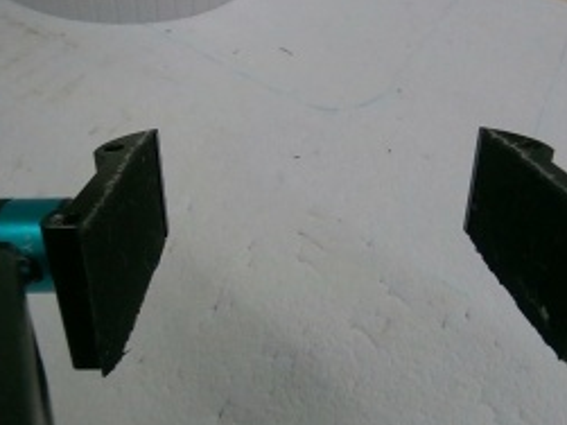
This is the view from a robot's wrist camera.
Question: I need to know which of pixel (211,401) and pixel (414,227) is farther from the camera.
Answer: pixel (414,227)

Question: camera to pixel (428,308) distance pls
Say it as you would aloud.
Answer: seventeen centimetres

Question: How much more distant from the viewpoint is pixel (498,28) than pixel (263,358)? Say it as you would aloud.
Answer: thirteen centimetres

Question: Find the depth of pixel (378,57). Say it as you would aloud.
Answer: twenty-six centimetres

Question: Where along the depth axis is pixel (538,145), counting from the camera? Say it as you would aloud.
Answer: ten centimetres

